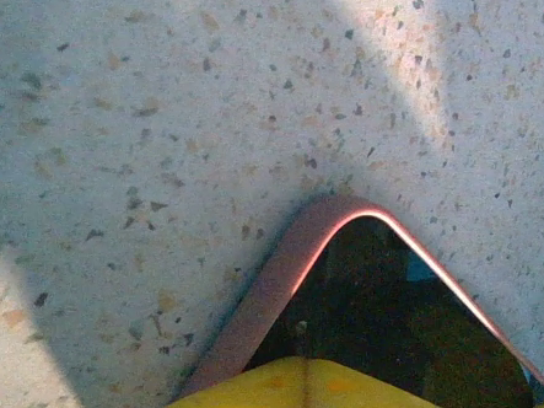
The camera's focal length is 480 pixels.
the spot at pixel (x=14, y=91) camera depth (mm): 67
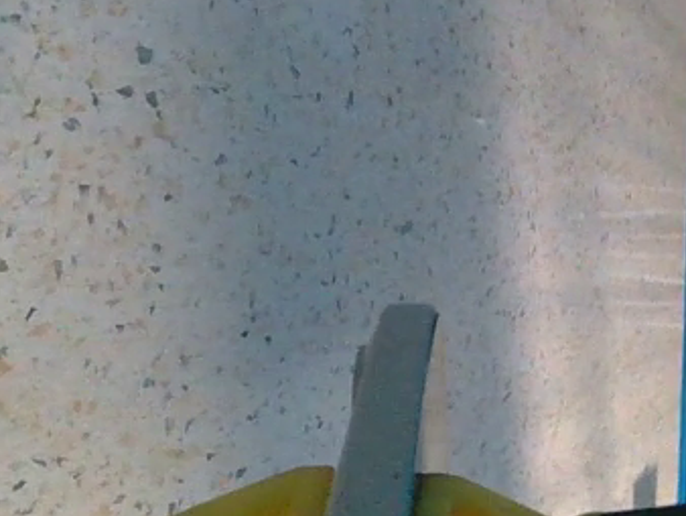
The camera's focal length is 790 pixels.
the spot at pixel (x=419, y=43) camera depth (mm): 244
